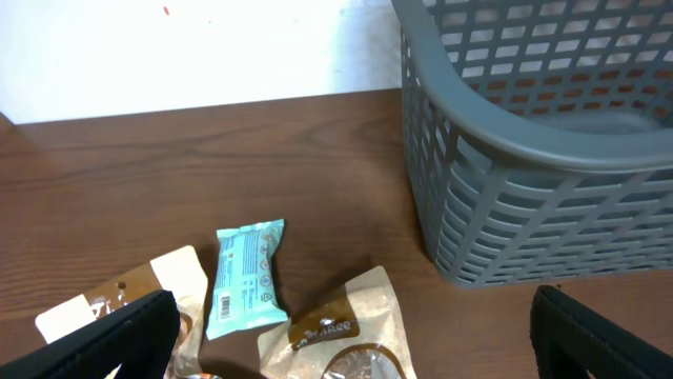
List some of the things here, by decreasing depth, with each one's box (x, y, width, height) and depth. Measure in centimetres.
light blue packet: [206, 220, 82, 120], 36.1 cm
beige and brown packet: [36, 246, 171, 133], 35.8 cm
beige and brown packet: [258, 266, 158, 113], 32.5 cm
gray plastic basket: [393, 0, 280, 287], 14.0 cm

